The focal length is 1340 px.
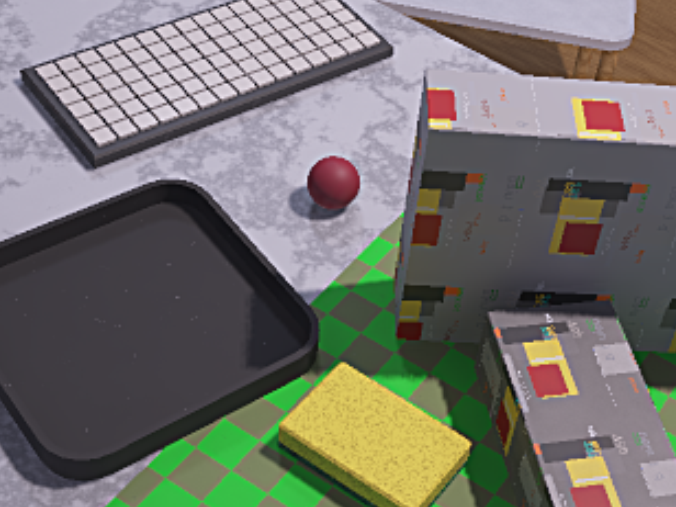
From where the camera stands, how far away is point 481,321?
3.200 feet

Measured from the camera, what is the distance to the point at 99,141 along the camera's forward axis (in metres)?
1.094

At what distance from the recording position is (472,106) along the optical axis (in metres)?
0.860

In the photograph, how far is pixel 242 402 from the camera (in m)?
0.935

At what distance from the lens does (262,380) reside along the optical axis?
0.932 meters

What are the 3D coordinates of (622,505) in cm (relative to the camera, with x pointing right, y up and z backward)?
(17.7, -15.7, -82.7)

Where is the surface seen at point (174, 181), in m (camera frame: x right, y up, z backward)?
(-0.127, 0.057, -1.057)

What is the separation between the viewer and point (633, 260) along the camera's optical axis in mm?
927

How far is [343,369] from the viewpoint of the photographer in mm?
936

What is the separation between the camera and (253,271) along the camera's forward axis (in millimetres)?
1023

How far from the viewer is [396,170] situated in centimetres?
112.2

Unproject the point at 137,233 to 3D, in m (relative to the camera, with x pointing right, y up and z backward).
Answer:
(-0.153, 0.015, -1.043)

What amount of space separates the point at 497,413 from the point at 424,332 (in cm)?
9.1
